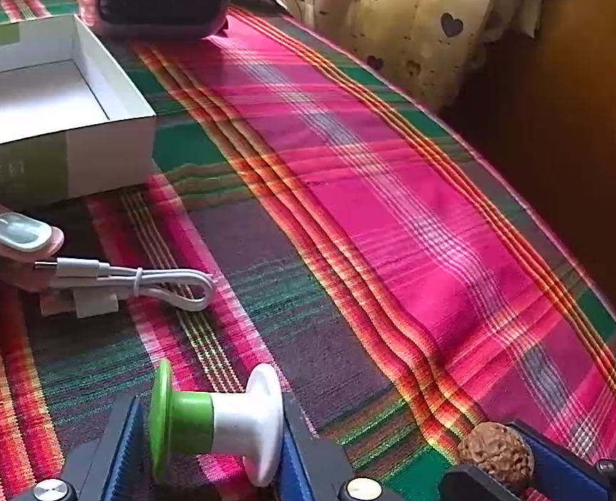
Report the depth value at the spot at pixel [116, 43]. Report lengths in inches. 11.1in
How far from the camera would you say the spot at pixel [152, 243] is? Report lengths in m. 0.164m
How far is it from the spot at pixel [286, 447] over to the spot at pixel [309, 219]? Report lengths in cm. 12.5cm
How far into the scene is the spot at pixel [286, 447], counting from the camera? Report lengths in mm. 94mm
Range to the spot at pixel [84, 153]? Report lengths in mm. 152mm
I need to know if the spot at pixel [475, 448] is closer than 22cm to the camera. yep
